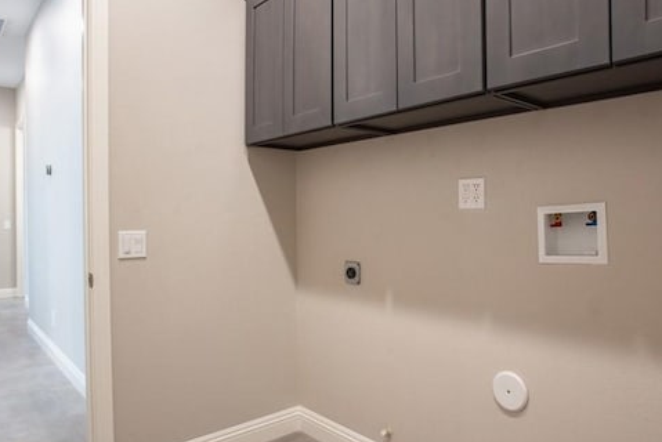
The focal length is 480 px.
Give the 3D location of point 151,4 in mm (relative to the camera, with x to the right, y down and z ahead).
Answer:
(-779, -944, 2131)

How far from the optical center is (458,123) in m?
1.79

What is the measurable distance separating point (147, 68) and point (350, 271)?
1.27 metres

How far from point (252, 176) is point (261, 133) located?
0.26 meters

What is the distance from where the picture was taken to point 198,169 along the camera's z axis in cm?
224

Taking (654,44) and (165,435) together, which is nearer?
(654,44)

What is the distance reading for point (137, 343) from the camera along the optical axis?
82.0 inches

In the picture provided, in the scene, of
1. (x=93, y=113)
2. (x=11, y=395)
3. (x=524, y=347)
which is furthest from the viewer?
(x=11, y=395)

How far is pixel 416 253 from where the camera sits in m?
1.96

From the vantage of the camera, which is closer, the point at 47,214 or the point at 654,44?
the point at 654,44

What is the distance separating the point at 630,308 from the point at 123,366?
1.91m

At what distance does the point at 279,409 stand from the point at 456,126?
5.55 ft

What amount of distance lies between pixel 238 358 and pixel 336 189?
96 centimetres

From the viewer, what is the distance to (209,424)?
2.27 meters

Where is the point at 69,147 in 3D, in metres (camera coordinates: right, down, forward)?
(-1.77, -0.50, 3.35)

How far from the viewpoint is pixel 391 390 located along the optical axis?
81.3 inches

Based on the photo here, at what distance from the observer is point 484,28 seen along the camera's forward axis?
135 centimetres

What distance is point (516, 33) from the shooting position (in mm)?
1279

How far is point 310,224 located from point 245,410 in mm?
979

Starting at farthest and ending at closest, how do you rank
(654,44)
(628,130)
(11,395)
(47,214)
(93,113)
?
(47,214)
(11,395)
(93,113)
(628,130)
(654,44)

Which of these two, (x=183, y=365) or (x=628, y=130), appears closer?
(x=628, y=130)

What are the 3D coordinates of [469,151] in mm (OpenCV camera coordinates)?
(521, -263, 1761)

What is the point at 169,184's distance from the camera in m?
2.17
